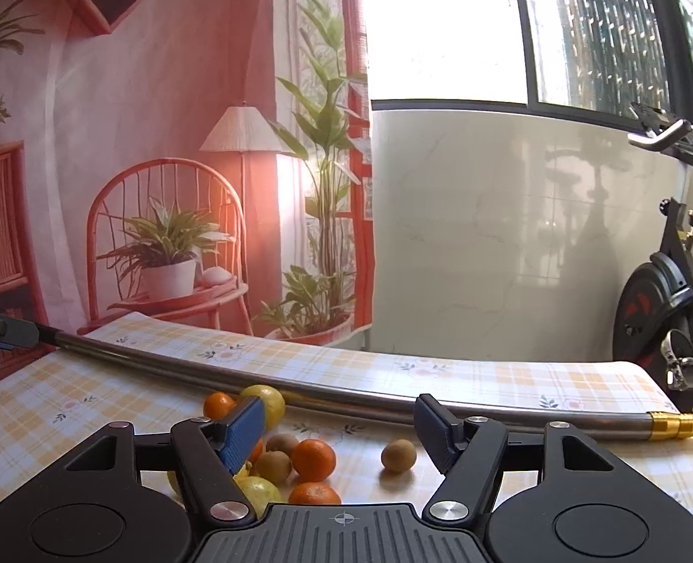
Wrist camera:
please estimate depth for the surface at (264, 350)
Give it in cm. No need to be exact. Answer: 52 centimeters
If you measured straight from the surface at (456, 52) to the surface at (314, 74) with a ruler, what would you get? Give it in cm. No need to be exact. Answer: 69 centimeters
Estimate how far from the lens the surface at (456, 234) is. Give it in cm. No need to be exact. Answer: 134 centimeters
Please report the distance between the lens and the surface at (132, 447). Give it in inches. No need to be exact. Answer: 3 inches
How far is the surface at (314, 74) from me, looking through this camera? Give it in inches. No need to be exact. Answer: 39 inches
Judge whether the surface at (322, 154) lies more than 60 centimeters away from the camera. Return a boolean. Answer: True
